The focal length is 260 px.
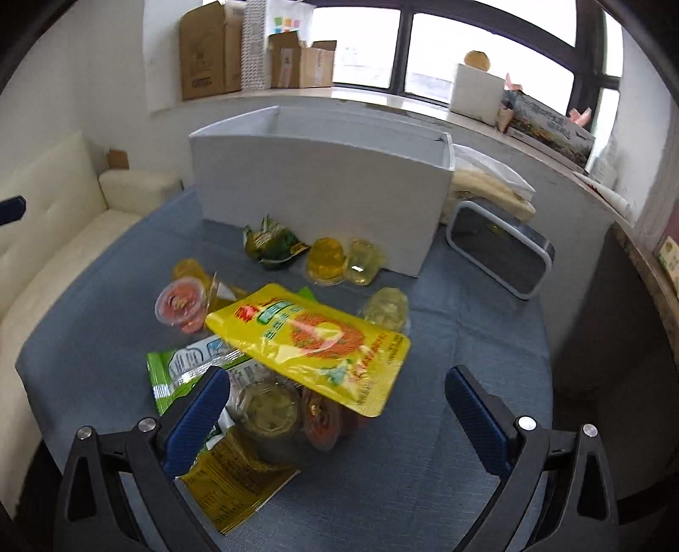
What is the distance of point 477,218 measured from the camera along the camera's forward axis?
25.6 cm

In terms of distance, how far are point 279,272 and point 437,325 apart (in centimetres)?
15.6

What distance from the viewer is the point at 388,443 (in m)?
0.151

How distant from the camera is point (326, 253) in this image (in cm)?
24.1

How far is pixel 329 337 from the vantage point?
15.7 centimetres

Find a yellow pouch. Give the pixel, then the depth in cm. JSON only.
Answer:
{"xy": [314, 339], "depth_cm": 15.4}

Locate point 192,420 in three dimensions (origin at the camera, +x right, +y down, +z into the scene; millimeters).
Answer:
(-48, 43, 71)

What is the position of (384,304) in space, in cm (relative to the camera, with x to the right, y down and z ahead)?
(3.9, 0.9, 20.2)

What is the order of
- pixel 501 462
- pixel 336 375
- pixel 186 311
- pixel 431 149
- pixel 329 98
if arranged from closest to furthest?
pixel 501 462 → pixel 336 375 → pixel 186 311 → pixel 431 149 → pixel 329 98

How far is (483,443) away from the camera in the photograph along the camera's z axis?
66 millimetres

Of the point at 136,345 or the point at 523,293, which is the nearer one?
the point at 136,345

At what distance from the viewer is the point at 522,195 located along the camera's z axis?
26.0cm

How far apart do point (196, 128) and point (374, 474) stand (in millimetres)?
838

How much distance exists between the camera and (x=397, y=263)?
0.254 meters

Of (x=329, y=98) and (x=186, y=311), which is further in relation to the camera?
(x=329, y=98)

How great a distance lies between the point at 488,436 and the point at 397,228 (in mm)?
194

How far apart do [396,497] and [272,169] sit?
28.5 centimetres

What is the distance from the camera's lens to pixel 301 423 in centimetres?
15.1
